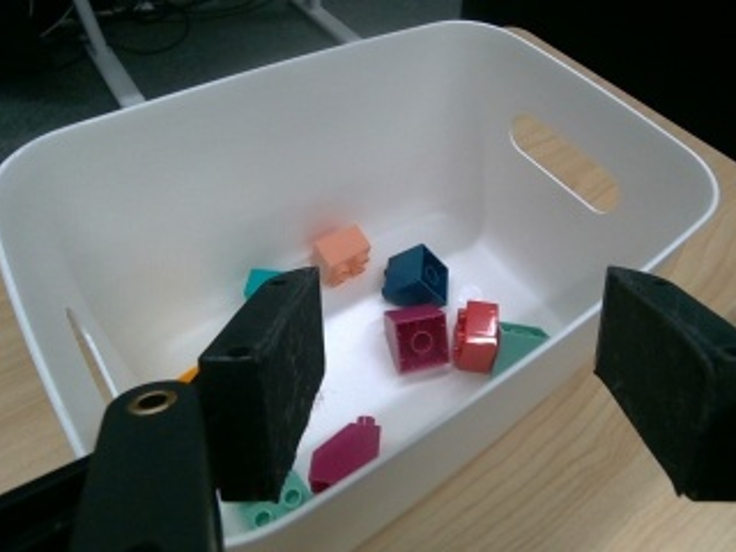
Question: So how far away from us is the bin near <663, 162> in this picture, in cm?
Answer: 22.4 centimetres

Question: How much more depth does the spot at <109, 35> have than the spot at <523, 442>, in cm?
Answer: 150.0 centimetres

Question: Depth of the peach brick near <341, 249> from the viewer, in cm?
Answer: 32.1 centimetres

Question: When you look at this photo, can you tell me which of the two, the spot at <14, 242> or the spot at <150, 394>, is positioned farther away from the camera that took it?
Answer: the spot at <14, 242>

